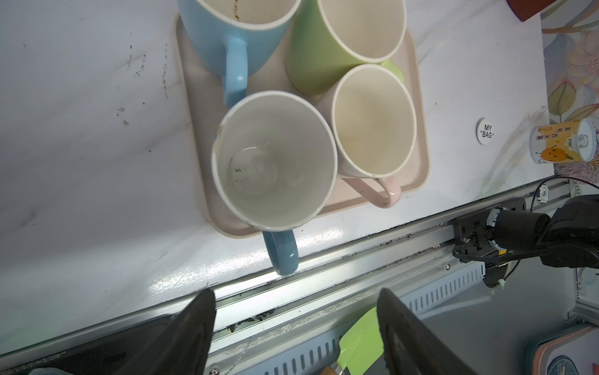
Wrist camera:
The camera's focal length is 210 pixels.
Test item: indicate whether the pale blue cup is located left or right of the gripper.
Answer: Left
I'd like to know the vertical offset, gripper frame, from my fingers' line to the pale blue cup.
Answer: Up: 4.2 inches
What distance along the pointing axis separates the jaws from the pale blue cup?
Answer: 3.5 inches
